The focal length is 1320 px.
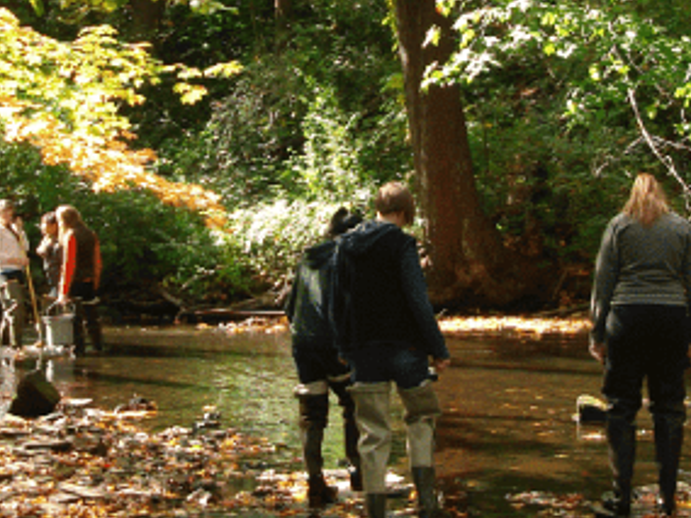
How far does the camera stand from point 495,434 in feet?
31.2

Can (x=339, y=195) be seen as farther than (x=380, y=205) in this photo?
Yes

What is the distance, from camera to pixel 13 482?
7.49 meters

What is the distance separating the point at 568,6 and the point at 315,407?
391 inches

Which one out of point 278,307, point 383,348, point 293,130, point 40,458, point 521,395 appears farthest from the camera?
point 293,130

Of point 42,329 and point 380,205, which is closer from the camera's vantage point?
point 380,205

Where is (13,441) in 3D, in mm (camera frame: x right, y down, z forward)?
(-2277, 1252, 8853)

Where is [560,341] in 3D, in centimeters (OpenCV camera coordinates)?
(274, 106, 1715)

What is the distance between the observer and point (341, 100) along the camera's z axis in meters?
25.6

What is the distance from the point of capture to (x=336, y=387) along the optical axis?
23.9 feet

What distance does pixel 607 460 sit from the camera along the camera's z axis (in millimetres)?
8458

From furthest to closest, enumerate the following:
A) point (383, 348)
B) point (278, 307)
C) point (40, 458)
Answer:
point (278, 307) → point (40, 458) → point (383, 348)

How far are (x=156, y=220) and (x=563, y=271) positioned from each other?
23.2ft

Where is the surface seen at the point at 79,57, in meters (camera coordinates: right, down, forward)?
(-2.36, -1.79, 11.52)

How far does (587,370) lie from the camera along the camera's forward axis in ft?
44.7

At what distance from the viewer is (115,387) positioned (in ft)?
39.5

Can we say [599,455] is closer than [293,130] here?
Yes

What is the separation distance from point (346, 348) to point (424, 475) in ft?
2.43

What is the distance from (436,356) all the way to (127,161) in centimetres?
566

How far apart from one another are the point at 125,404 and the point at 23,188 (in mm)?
12183

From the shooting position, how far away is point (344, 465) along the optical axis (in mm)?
8392

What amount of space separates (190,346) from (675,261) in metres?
10.8

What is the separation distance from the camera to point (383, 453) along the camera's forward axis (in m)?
6.44
